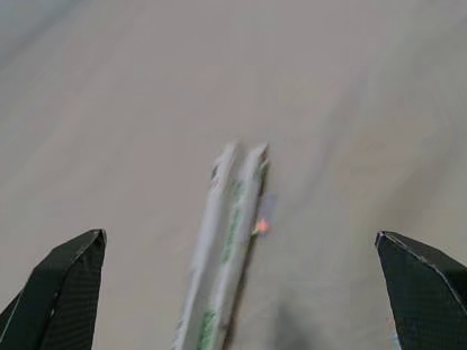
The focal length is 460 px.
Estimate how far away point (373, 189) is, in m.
0.19
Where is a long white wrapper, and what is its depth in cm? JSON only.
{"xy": [217, 275], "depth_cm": 21.6}
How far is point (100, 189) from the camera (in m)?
0.36
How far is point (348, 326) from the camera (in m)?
0.16
